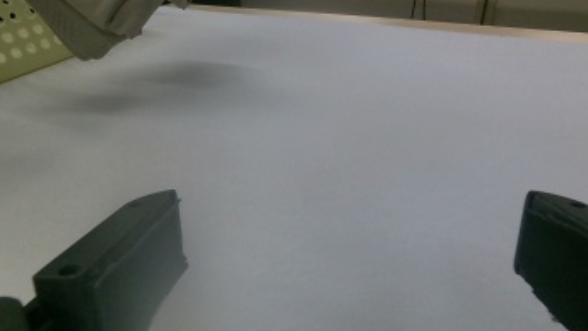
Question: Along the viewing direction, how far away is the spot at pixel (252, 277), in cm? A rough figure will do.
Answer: 16 centimeters.

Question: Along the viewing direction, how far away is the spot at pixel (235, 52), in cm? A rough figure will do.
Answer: 40 centimeters.

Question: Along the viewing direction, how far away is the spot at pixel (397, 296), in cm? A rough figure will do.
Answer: 15 centimeters.

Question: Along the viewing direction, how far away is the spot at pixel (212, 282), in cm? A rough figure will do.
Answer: 16 centimeters.

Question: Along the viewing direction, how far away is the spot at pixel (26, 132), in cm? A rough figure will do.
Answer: 30 centimeters.

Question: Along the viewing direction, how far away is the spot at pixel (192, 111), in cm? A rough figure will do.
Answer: 30 centimeters.

